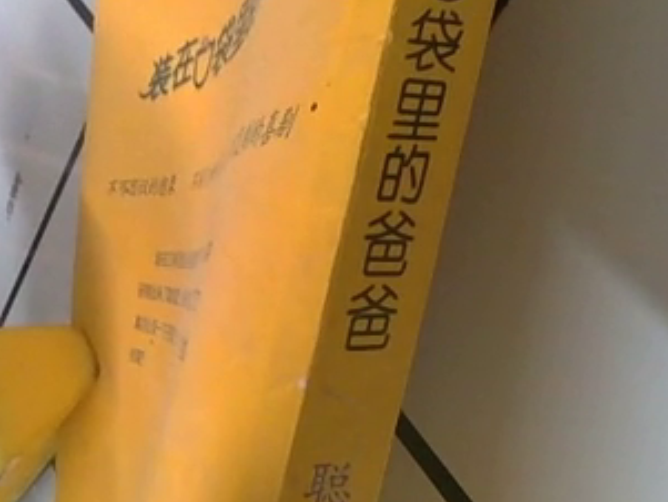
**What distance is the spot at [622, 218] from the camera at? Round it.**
13 centimetres

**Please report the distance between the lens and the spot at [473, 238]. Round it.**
15 centimetres

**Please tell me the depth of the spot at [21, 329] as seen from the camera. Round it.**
20 centimetres

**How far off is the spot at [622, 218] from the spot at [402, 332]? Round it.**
5 centimetres

